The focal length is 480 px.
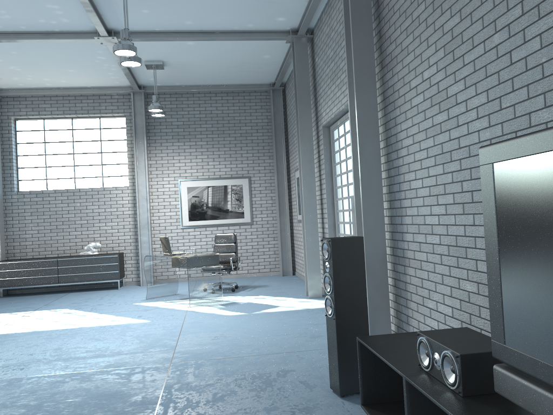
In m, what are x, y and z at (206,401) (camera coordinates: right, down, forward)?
(-0.47, 1.30, 3.22)

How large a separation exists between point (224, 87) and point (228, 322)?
18.7ft

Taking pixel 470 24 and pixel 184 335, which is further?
pixel 184 335

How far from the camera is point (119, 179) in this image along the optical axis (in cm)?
994

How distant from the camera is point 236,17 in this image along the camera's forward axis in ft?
21.7

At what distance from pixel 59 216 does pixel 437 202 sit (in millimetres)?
8224

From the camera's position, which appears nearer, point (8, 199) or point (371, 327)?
point (371, 327)

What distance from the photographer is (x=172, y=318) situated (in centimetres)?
613

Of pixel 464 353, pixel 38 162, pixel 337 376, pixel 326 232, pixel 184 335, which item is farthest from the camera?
pixel 38 162

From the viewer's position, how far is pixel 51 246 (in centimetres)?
954

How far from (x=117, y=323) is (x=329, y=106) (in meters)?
3.91

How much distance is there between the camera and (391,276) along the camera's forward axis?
447 cm

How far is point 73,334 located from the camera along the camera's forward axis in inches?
216

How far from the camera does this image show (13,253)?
31.0 feet

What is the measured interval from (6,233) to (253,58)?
592cm

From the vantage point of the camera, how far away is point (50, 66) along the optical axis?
26.9 ft

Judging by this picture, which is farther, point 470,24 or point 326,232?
point 326,232

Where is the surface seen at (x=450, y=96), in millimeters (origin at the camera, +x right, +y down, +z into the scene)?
(1168, -741, 3213)

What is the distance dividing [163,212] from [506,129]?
8.07 metres

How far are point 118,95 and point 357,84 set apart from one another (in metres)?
6.87

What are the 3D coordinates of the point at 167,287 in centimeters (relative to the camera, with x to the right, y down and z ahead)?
(-183, 134, 801)

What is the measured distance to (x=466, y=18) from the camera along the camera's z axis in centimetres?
297

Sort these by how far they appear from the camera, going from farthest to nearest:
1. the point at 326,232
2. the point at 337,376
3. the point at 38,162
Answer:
the point at 38,162, the point at 326,232, the point at 337,376
